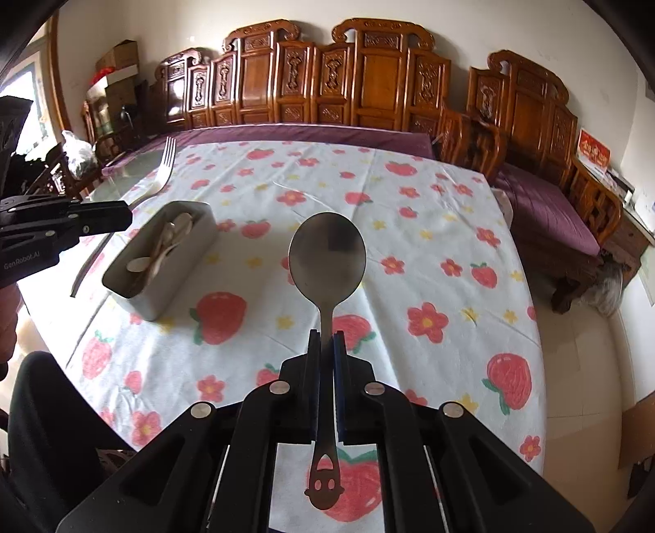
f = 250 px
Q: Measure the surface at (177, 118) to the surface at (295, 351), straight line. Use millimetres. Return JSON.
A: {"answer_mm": 1928}
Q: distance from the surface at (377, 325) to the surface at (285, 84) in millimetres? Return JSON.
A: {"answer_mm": 1394}
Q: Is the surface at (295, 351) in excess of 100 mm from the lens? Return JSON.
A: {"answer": true}
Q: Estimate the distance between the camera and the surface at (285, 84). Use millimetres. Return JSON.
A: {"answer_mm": 1079}
